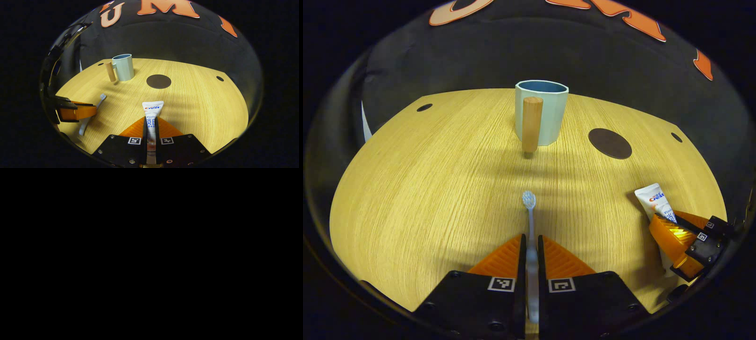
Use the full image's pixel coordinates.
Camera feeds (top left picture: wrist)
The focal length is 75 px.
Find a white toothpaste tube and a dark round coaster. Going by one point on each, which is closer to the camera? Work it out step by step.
White toothpaste tube: pixel (152, 109), depth: about 15.4 cm
Dark round coaster: pixel (159, 81), depth: about 26.6 cm
Depths: 15.4 < 26.6
Answer: white toothpaste tube
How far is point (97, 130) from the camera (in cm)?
11.7
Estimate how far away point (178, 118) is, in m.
0.150
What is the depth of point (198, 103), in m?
0.176
